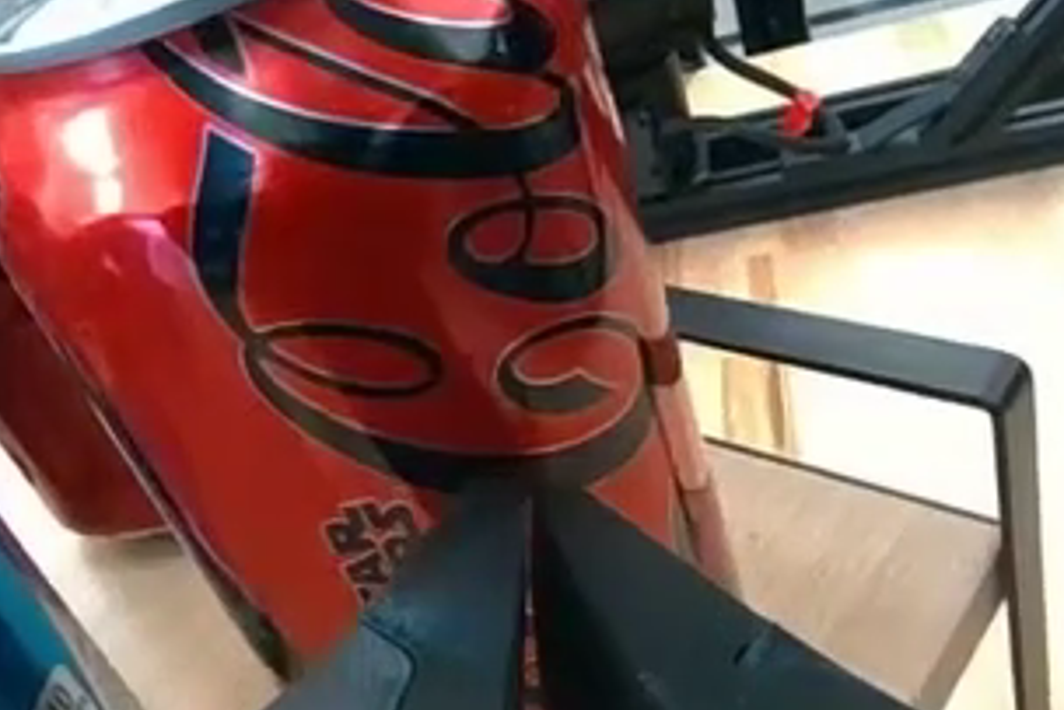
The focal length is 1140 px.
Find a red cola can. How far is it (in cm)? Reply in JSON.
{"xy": [299, 131], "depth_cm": 9.2}
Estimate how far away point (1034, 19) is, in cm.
45.8
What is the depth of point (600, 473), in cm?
11.0
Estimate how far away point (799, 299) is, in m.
0.463
